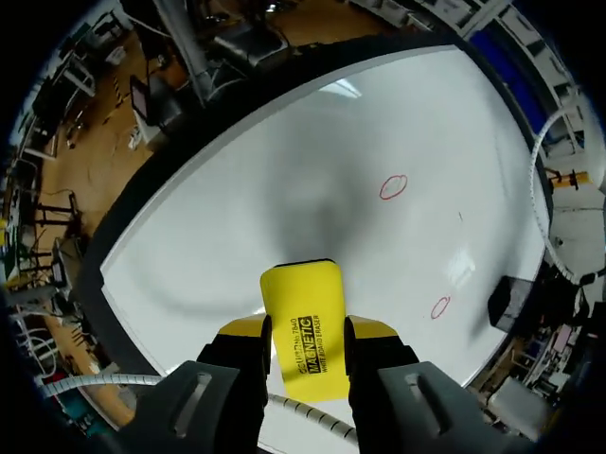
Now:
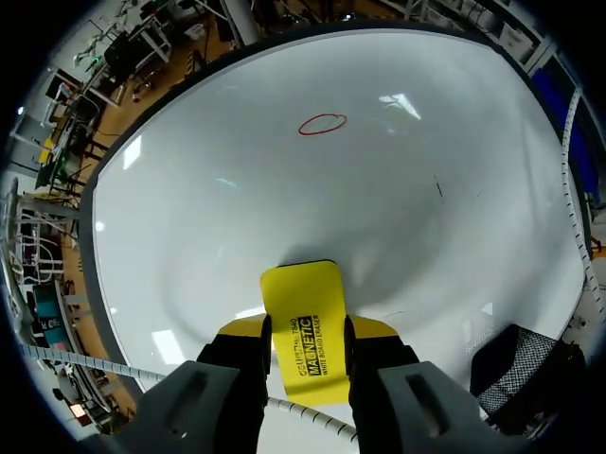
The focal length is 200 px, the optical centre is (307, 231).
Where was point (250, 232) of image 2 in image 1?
[369, 286]
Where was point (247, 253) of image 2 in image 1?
[371, 300]
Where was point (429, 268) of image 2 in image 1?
[461, 264]
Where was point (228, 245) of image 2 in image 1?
[354, 301]
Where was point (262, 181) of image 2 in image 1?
[367, 246]
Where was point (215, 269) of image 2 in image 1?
hidden
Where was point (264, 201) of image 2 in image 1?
[374, 261]
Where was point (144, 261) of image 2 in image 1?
hidden
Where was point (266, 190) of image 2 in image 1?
[372, 253]
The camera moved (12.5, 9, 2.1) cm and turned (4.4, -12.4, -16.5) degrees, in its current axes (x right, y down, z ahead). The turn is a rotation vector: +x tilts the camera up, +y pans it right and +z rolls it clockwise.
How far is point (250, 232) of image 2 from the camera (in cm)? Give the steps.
Same point in image 1: (369, 286)
Lens distortion: small
Without the rotation = (369, 286) rotated by (-4.4, 12.4, 16.5) degrees = (399, 333)
Shift in x = 399 - 250 = 149 px
Pixels from centre = 399 - 307 = 92 px
Depth = (focal length * move right - pixels from centre * move ahead) / shift = (200 * 12.5 - 92 * 2.1) / 149 = (2500 - 193.2) / 149 = 2306.8 / 149 = 15.5 cm
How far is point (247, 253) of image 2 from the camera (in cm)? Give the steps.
Same point in image 1: (371, 300)
Lens distortion: too large to triangulate
Depth by eye: about 14.8 cm
